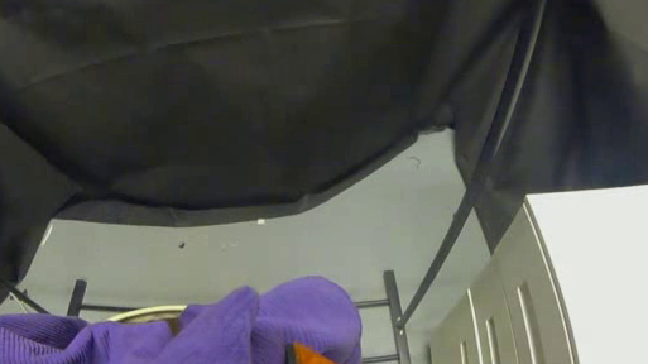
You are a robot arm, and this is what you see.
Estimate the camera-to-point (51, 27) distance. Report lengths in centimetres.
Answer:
~78.4 centimetres.
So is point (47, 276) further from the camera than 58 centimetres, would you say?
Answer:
Yes.
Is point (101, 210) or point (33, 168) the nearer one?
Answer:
Point (33, 168).
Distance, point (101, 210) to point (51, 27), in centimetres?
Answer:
~71.3 centimetres.
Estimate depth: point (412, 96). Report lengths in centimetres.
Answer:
~119.3 centimetres.
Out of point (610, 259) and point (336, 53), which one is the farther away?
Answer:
Point (336, 53).
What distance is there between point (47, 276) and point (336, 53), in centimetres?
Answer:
~115.3 centimetres.
